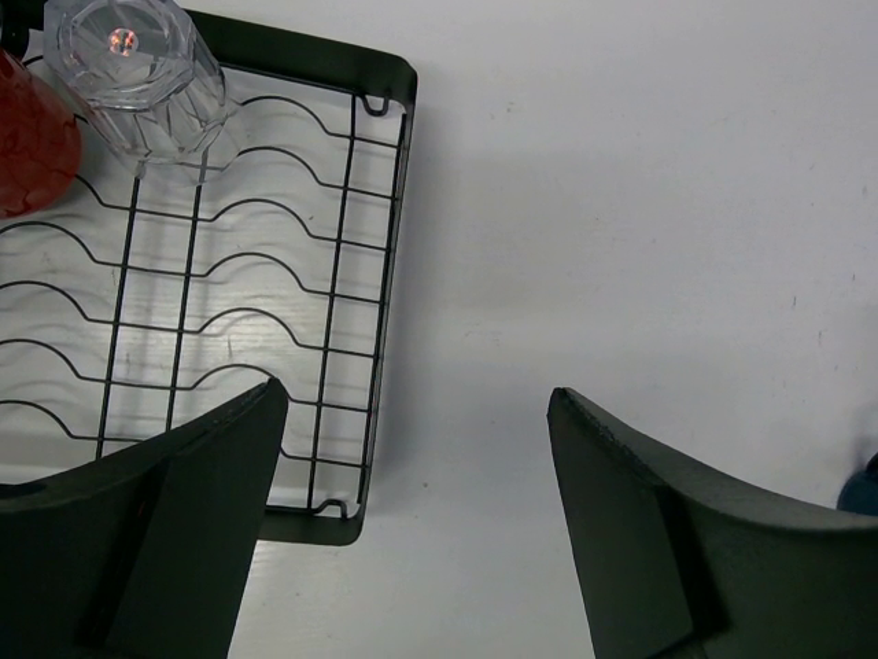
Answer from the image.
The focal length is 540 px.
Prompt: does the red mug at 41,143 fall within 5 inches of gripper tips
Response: Nope

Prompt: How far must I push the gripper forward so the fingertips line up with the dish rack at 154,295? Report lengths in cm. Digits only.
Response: 14.5

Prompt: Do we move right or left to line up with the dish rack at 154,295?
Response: left

